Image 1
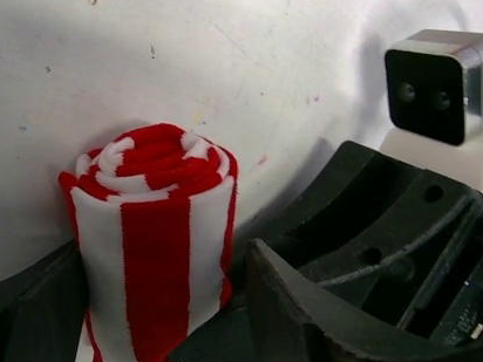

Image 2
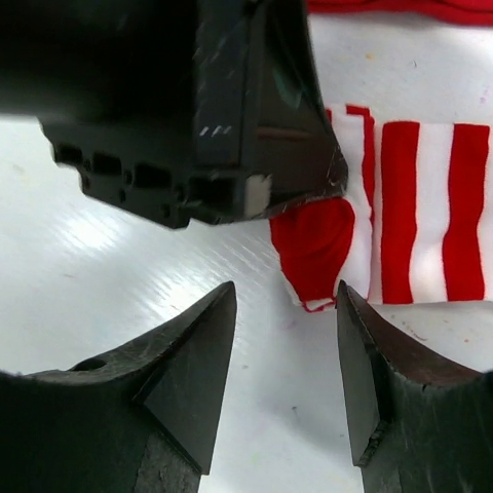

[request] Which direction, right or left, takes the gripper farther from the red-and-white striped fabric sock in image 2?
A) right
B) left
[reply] B
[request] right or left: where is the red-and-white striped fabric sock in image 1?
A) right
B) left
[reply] B
